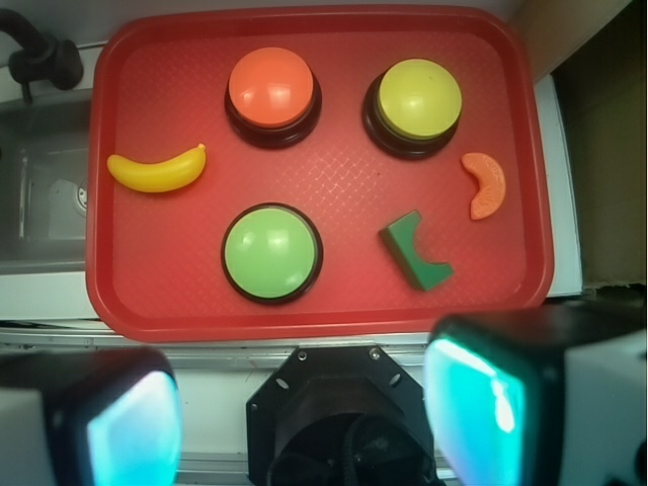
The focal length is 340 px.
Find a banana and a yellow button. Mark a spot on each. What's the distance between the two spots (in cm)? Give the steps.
Banana: pixel (176, 172), depth ≈ 25.9 cm
Yellow button: pixel (419, 95), depth ≈ 24.7 cm
Offset in the image plane ≈ 19.5 cm
Depth offset = 25.9 - 24.7 = 1.2 cm
Total distance = √(offset in the image plane² + depth offset²) = √(19.5² + 1.2²) = 19.5 cm
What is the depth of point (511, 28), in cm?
27.7
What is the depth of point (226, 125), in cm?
27.6
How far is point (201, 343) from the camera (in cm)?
26.1
